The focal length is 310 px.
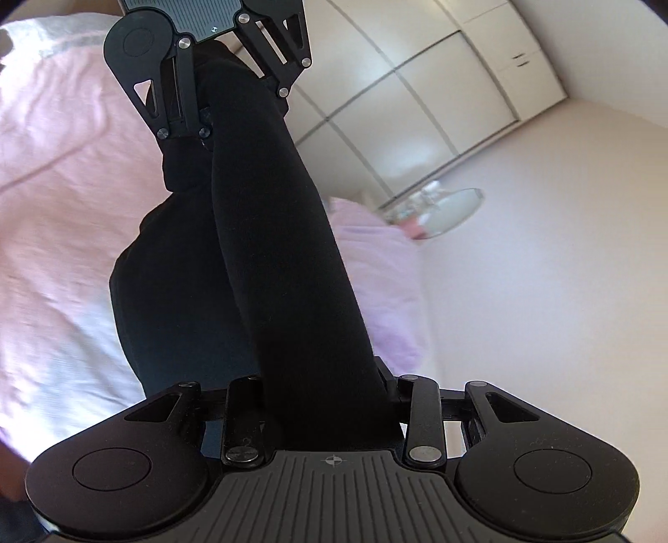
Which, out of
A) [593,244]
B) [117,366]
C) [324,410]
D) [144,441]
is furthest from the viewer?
[593,244]

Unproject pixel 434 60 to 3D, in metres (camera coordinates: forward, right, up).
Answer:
(1.605, 0.659, 1.554)

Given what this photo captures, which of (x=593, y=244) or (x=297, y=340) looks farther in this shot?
(x=593, y=244)

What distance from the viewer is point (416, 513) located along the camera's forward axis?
0.043 meters

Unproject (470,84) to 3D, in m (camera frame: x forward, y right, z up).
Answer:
(1.632, 0.907, 1.401)

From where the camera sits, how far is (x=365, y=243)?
3.850 feet

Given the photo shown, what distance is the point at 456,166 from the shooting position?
77.37 inches

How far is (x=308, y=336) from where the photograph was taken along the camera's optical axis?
0.095 m

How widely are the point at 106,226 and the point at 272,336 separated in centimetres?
60.3

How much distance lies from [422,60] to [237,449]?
2.313 metres

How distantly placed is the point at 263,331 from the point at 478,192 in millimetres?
2253

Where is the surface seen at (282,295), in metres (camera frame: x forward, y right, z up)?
(0.099, -0.017, -0.002)

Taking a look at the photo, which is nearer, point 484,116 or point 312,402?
point 312,402

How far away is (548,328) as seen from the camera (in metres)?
1.020

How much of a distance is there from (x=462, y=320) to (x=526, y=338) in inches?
13.87

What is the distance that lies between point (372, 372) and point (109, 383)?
45.5cm

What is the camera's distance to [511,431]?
0.200 ft

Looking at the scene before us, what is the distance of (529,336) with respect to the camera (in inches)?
42.04

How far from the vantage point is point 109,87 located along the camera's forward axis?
582 mm

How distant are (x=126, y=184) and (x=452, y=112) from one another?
200.7cm

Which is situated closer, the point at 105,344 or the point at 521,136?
the point at 105,344

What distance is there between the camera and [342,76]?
1811 millimetres

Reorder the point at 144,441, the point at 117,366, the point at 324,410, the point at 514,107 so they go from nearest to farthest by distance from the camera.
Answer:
the point at 144,441
the point at 324,410
the point at 117,366
the point at 514,107
